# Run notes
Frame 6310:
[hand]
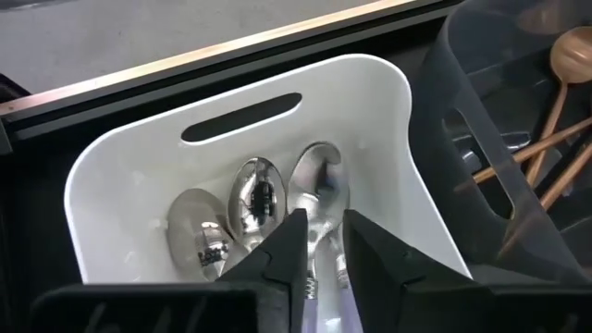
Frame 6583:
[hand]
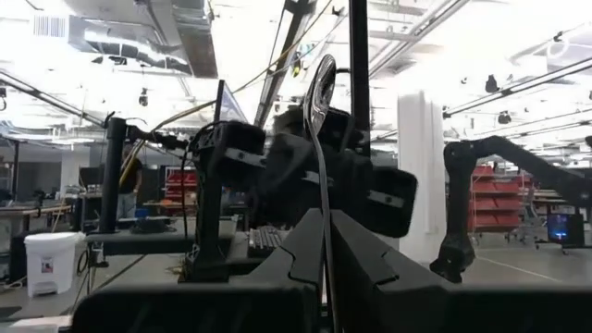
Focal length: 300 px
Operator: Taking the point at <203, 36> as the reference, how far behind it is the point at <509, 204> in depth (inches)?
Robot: ~80.1 inches
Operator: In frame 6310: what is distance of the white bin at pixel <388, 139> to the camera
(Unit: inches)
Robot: ~5.4 inches
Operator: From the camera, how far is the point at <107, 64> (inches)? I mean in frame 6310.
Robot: ~42.3 inches
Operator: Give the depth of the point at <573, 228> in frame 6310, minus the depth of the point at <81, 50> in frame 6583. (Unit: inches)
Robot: -119.7 inches
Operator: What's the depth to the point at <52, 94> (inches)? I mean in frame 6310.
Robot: ~7.1 inches
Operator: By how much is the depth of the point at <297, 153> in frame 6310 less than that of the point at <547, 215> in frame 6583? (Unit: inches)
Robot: 194.6 inches
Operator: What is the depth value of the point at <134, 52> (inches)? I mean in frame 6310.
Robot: ~43.1 inches
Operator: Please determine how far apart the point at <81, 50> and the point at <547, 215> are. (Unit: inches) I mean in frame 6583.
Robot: ~284.1 inches
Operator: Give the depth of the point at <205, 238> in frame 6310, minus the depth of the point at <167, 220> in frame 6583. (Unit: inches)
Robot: -40.0 inches
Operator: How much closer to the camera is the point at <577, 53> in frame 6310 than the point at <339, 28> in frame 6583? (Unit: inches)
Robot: 125.2 inches
